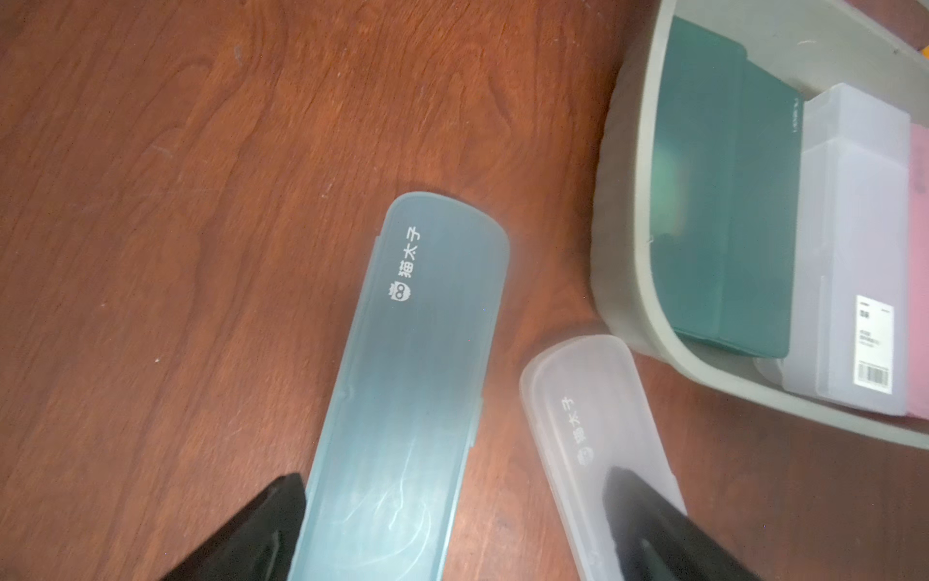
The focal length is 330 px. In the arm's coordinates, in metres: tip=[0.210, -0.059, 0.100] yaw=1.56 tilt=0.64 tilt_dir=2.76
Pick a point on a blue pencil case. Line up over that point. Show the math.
Blue pencil case: pixel (417, 376)
Going straight down, the gripper lands at: (417, 419)
Gap right in the picture: about 0.000 m
Gap up in the picture: about 0.021 m
Picture right, in the arm's axes = (cos(yaw), sin(yaw)) = (cos(1.56), sin(1.56)) = (0.011, 1.000)
Picture up, in the arm's axes = (-sin(yaw), cos(yaw)) = (-1.000, 0.011)
Move = gap right * picture right + gap up * picture up = 0.000 * (0.011, 1.000) + 0.021 * (-1.000, 0.011) = (-0.021, 0.000) m
Target = tip + move = (0.210, -0.059) + (-0.021, 0.000) = (0.189, -0.059) m
Distance to move = sqrt((-0.021)^2 + 0.000^2) = 0.021 m
Lined up to begin with (within 0.02 m)? 0.021 >= 0.02, so no
